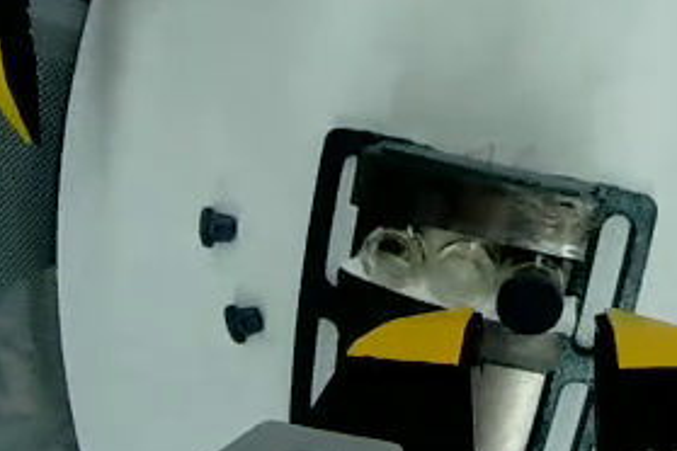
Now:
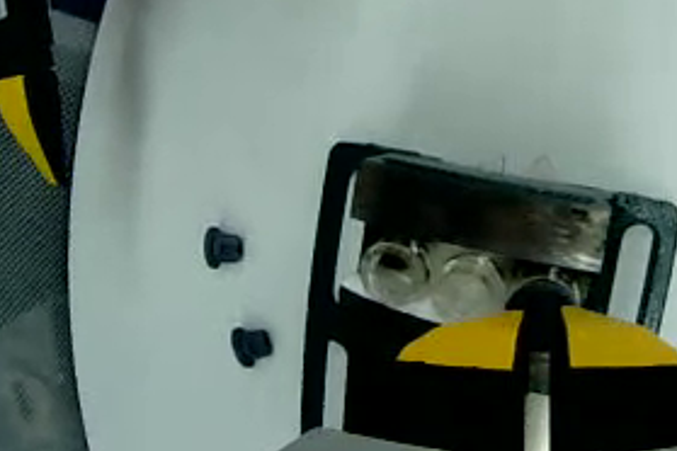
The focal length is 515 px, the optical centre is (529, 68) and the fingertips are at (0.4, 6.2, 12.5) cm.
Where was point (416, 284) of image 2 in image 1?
[413, 268]
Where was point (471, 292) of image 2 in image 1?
[465, 276]
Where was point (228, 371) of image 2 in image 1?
[220, 347]
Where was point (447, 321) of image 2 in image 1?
[444, 305]
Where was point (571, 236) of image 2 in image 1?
[557, 226]
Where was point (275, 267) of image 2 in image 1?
[268, 248]
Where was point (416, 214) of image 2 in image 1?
[413, 201]
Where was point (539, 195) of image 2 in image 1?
[528, 186]
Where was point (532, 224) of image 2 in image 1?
[521, 213]
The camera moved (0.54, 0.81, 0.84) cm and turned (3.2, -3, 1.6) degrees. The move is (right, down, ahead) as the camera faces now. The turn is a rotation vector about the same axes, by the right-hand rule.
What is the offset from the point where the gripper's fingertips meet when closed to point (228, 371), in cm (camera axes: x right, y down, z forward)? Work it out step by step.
Match in image 1: (220, 347)
Lens distortion: noticeable, but triangulation still works here
Corrected for the turn = (220, 347) rotated by (-3.2, 3, -1.6) degrees = (255, 385)
Disparity in x = 255 - 228 = 27 px
Pixels from centre = 255 - 529 = -274 px
Depth = (focal length × move right - pixels from centre × move ahead) / disparity = (515 × 0.54 - (-274) × 0.84) / 27 = (278.1 - (-230.16)) / 27 = 508.26 / 27 = 18.8 cm
Right of the camera ≈ -14.8 cm
Down from the camera ≈ 14.9 cm
Offset = (right, down, depth) - fingertips = (-14.8, 14.9, 18.8) - (0.4, 6.2, 12.5) = (-15.2, 8.7, 6.3) cm
Is that point where the fingertips would close? no
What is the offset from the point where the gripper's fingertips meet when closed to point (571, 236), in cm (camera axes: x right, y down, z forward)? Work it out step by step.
Match in image 1: (557, 226)
Lens distortion: too large to triangulate
Estimated depth ≈ 14.3 cm
Right of the camera ≈ 1.2 cm
Down from the camera ≈ 4.9 cm
Offset = (right, down, depth) - fingertips = (1.2, 4.9, 14.3) - (0.4, 6.2, 12.5) = (0.8, -1.3, 1.8) cm
Is that point where the fingertips would close? no
